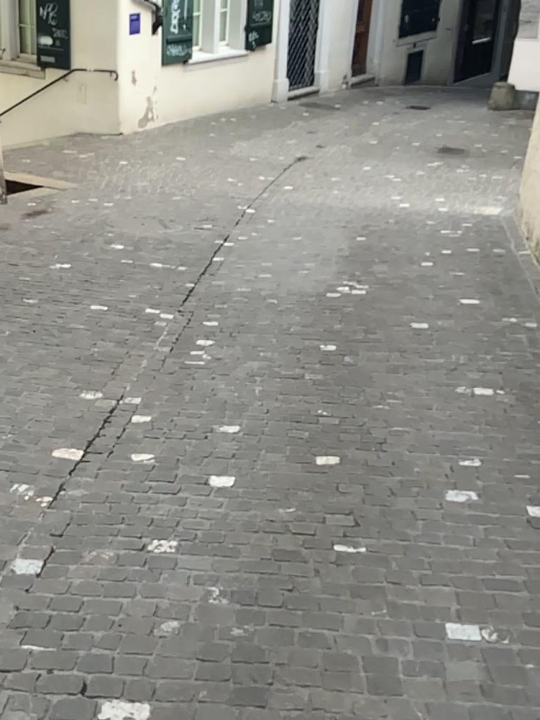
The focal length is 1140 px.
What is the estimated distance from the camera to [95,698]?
2771 mm

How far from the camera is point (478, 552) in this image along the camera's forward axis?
3.77m

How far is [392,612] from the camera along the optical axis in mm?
3318

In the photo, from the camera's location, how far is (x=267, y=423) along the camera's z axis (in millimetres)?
4889

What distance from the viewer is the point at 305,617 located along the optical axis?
3.25 m

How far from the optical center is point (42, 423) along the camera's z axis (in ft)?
15.3

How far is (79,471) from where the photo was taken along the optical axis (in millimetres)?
4231

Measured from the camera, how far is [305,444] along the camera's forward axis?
15.4ft
